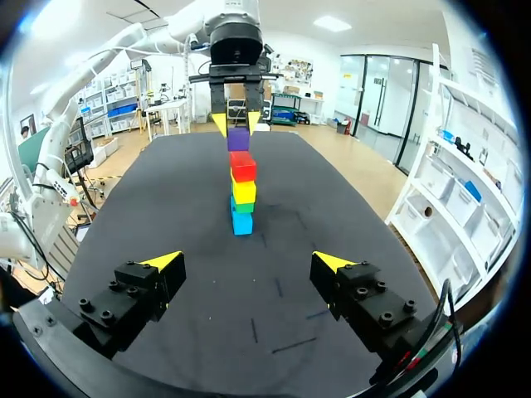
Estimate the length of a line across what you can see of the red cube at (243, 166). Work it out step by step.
True span ≈ 3.7 cm
Edges: (231, 167), (256, 165)
Apparent span = √((256 − 231)² + (167 − 165)²) = 25 px
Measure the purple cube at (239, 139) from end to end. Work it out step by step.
True span ≈ 3.1 cm
Edges: (227, 139), (249, 139)
Apparent span = 249 − 227 = 22 px
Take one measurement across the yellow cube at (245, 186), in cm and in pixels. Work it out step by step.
True span ≈ 3.5 cm
Edges: (233, 188), (256, 185)
Apparent span = √((256 − 233)² + (188 − 185)²) = 23 px
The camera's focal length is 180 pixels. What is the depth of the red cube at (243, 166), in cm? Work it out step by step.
Distance = focal length × true span / apparent span = 180 × 3.7 / 25 = 26.6 cm
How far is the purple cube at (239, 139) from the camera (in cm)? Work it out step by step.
Distance = focal length × true span / apparent span = 180 × 3.1 / 22 = 25.4 cm
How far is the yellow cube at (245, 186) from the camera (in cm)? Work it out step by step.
Distance = focal length × true span / apparent span = 180 × 3.5 / 23 = 27.4 cm
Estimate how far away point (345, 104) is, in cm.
395.2
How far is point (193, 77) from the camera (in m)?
0.207
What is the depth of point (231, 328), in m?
0.168
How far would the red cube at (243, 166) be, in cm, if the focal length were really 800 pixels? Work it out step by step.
Distance = focal length × true span / apparent span = 800 × 3.7 / 25 = 118.4 cm
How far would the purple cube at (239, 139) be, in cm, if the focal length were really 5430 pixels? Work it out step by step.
Distance = focal length × true span / apparent span = 5430 × 3.1 / 22 = 765.1 cm
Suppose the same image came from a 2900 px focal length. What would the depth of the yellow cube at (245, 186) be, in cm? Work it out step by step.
Distance = focal length × true span / apparent span = 2900 × 3.5 / 23 = 441.3 cm
